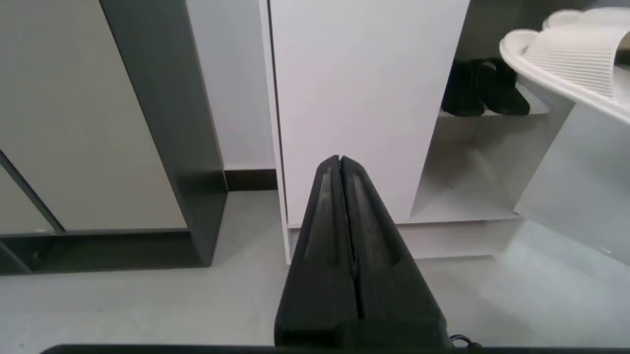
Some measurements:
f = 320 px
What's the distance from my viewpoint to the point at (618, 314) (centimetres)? 61.0cm
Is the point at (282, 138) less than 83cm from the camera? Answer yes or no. yes
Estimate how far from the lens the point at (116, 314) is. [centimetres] 59.5cm
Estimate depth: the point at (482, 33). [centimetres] 63.4cm
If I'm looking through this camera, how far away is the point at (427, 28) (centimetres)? 37.5cm
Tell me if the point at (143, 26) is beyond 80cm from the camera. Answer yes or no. no
